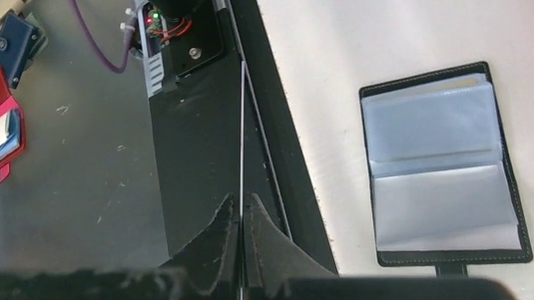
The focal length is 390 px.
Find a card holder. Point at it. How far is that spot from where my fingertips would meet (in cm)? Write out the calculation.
Where the fingertips would meet: at (242, 202), depth ≈ 14.9 cm
Card holder: at (440, 170), depth ≈ 30.2 cm
Forward = object depth - fingertip depth = 30.2 - 14.9 = 15.3 cm
Right of the fingertips ≈ 15.3 cm
Down from the fingertips ≈ -0.6 cm
Straight-line distance = sqrt(forward^2 + right^2 + down^2) = sqrt(15.3^2 + 15.3^2 + (-0.6)^2) = 21.6 cm
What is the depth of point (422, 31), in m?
0.344
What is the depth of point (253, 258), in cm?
8.6
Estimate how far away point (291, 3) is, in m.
0.419
